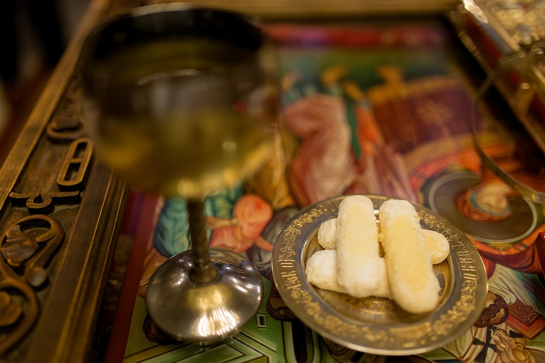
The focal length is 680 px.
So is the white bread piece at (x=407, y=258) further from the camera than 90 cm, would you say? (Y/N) N
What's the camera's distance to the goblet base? Approximately 43.5 cm
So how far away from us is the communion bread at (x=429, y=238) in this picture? Approximately 44.7 cm
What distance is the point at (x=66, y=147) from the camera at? Approximately 56.2 cm
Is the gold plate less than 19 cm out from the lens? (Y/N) N
